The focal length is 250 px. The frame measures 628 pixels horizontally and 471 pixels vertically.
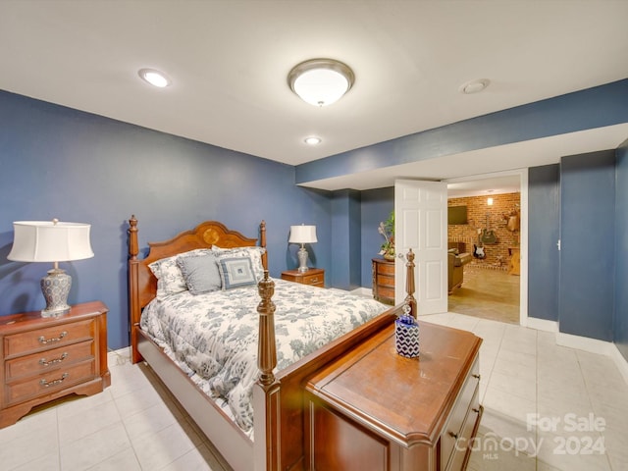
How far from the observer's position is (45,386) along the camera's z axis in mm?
1832

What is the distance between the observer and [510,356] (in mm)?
2561

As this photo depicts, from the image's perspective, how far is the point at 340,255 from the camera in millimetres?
4938

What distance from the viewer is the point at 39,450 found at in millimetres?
1518

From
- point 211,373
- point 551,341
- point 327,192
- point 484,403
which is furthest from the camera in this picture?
point 327,192

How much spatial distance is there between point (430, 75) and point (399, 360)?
190 cm

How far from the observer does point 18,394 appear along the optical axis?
1742mm

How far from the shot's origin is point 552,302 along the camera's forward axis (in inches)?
124

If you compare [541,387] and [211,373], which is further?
[541,387]

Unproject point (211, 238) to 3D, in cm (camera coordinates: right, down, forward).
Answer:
(-129, 4, 318)

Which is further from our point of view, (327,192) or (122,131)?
(327,192)

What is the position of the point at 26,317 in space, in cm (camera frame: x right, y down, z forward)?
(-217, 62, 192)

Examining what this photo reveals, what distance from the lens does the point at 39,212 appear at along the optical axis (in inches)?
84.7

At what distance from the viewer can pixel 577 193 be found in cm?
271

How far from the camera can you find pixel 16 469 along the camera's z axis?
1.40m

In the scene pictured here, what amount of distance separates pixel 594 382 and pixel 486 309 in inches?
75.1

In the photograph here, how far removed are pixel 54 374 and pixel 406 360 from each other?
8.17ft

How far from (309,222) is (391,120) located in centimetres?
242

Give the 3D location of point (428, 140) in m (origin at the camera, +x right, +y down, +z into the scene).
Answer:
(1.26, -1.04, 2.78)

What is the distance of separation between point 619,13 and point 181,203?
365 cm

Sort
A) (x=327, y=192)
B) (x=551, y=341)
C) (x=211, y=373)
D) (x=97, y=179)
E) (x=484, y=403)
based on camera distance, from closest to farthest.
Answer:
(x=211, y=373) < (x=484, y=403) < (x=97, y=179) < (x=551, y=341) < (x=327, y=192)

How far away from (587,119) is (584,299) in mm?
1895
